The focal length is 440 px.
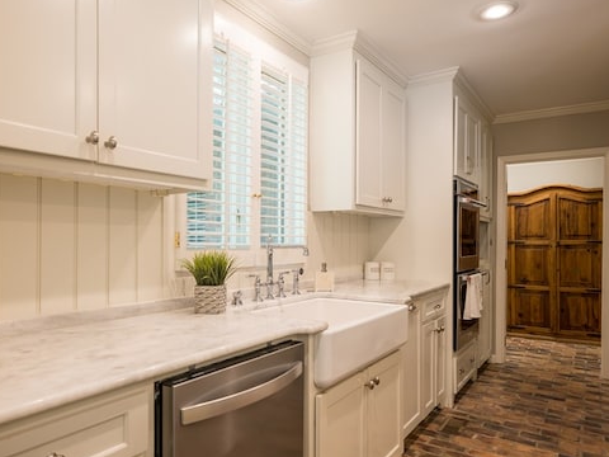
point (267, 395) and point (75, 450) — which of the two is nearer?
point (75, 450)

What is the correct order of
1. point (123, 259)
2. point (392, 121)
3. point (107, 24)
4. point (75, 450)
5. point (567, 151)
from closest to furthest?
point (75, 450) < point (107, 24) < point (123, 259) < point (392, 121) < point (567, 151)

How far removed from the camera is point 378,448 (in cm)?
210

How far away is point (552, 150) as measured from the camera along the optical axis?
4454 millimetres

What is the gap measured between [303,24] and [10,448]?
2.49 meters

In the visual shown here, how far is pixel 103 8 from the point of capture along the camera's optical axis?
4.32ft

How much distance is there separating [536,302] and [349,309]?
4.26 m

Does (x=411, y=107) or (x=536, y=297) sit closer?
(x=411, y=107)

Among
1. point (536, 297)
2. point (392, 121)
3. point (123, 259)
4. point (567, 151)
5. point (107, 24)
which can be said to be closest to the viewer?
point (107, 24)

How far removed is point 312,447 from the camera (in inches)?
64.0

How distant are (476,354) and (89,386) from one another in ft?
12.1

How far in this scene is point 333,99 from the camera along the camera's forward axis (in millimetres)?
2849

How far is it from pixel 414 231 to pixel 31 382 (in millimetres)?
3010

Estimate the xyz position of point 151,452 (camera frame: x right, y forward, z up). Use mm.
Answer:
(-384, 1070, -563)

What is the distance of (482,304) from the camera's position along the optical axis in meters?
4.08

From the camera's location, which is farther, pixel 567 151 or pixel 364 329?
pixel 567 151

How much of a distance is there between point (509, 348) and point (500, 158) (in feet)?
7.25

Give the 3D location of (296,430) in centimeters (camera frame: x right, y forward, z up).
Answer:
(-3, 154, -71)

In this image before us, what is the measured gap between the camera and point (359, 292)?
8.86 ft

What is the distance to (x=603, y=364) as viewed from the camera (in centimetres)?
418

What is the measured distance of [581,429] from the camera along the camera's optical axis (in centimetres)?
299

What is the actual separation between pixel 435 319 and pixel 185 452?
2303 millimetres

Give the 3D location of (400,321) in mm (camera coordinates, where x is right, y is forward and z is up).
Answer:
(469, 2203, -462)
